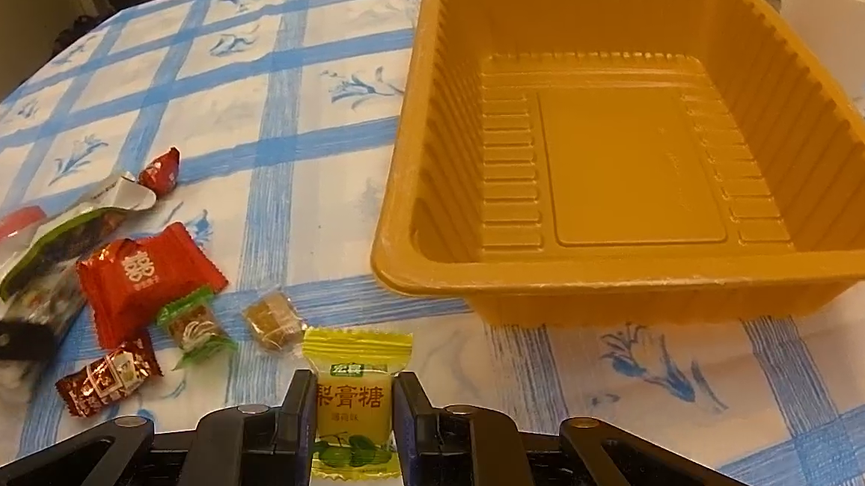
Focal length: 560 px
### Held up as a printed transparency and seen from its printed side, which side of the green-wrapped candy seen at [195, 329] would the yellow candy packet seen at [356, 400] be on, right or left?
Right.

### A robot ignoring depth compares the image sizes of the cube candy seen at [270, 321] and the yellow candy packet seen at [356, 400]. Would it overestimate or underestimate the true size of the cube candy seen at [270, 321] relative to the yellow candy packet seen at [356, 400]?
Underestimate.

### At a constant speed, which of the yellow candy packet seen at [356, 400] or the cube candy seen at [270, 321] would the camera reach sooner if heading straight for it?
The yellow candy packet.

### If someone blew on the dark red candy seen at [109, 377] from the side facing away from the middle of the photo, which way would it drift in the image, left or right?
Right.

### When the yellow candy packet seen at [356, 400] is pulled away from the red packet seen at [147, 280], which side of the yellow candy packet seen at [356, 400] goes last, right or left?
Left.

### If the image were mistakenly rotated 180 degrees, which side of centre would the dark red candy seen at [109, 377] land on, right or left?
Right.

